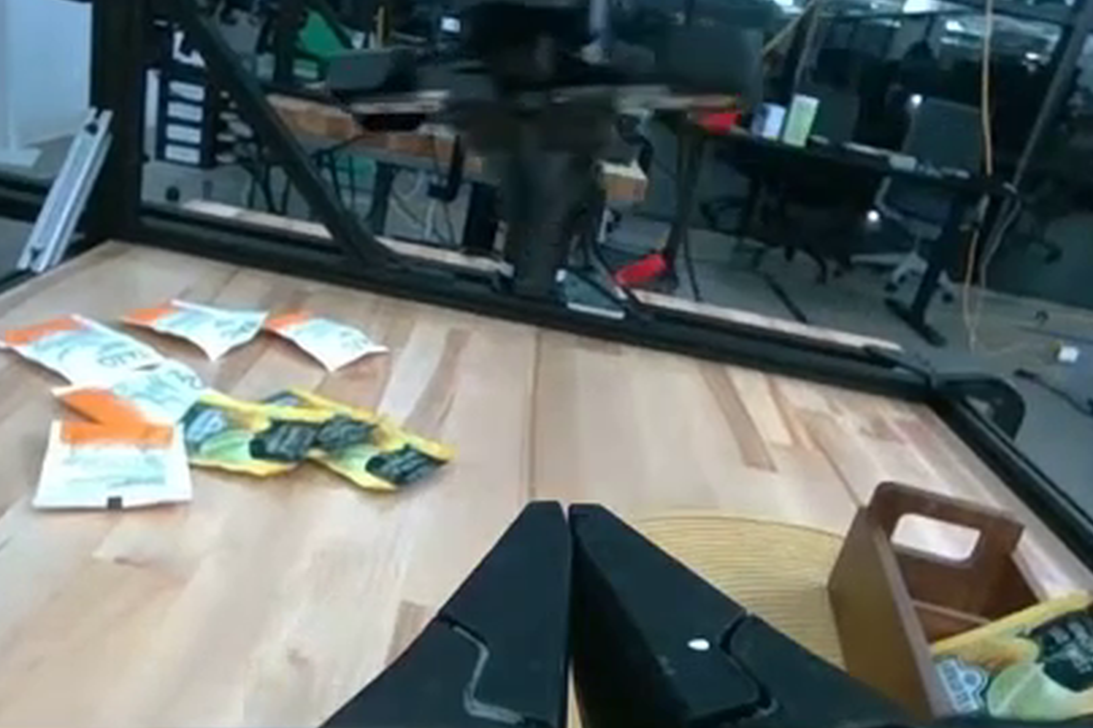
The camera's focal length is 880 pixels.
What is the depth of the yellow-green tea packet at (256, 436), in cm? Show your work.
Physical span ≈ 7.1 cm
Edge pixels: (182, 425), (313, 446)
Span in pixels = √((313 − 182)² + (446 − 425)²) = 133 px
Distance = focal length × physical span ÷ span in pixels = 880 × 7.1 ÷ 133 = 47.0 cm
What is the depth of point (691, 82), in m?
0.351
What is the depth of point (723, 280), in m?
3.645
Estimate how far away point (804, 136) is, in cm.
351.6
